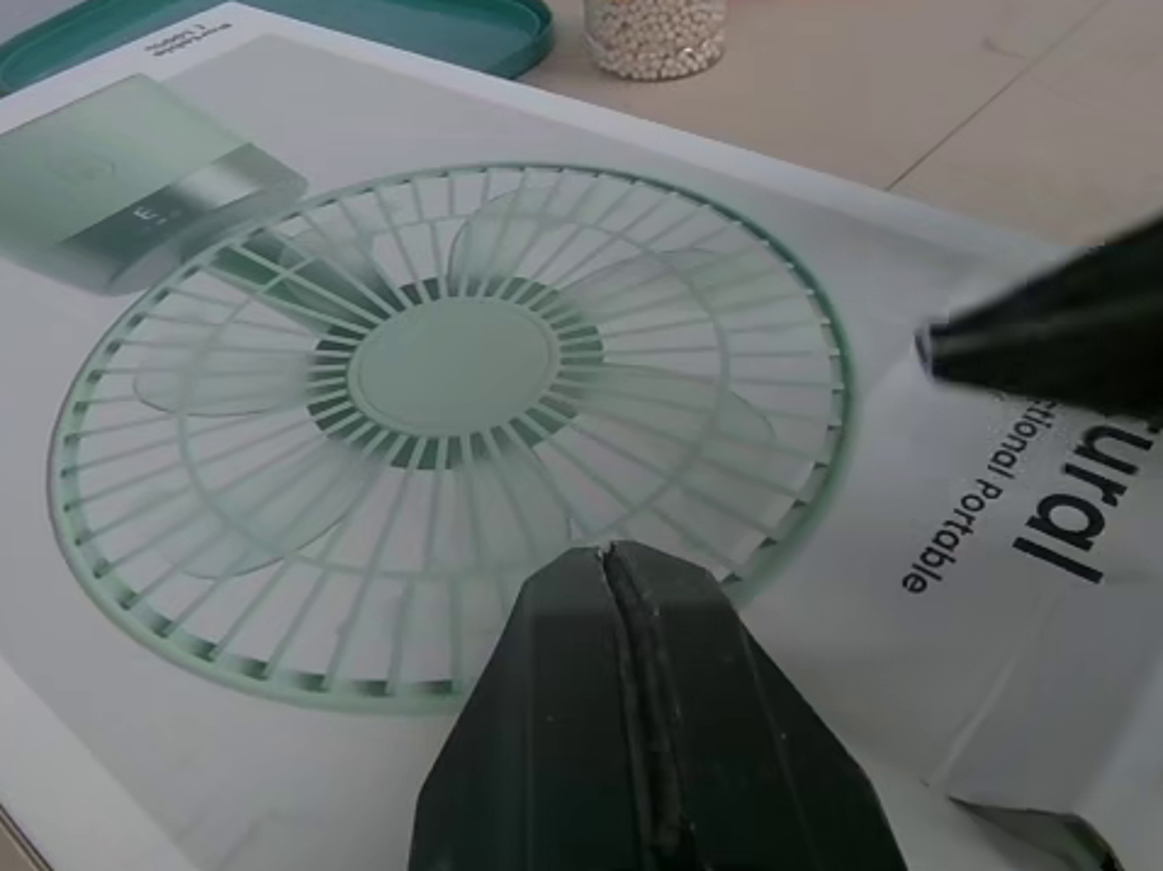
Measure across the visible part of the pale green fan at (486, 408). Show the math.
Actual size ≈ 11.2 cm
Edges: (73, 568), (813, 283)
Size in pixels = √((813 − 73)² + (568 − 283)²) = 793 px
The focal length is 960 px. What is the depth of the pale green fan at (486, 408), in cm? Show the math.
Distance = focal length × actual size ÷ size in pixels = 960 × 11.2 ÷ 793 = 13.6 cm
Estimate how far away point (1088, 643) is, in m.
0.10
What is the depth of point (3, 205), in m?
0.18
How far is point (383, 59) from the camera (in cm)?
21.5
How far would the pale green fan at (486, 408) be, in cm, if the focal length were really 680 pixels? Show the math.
Distance = focal length × actual size ÷ size in pixels = 680 × 11.2 ÷ 793 = 9.6 cm
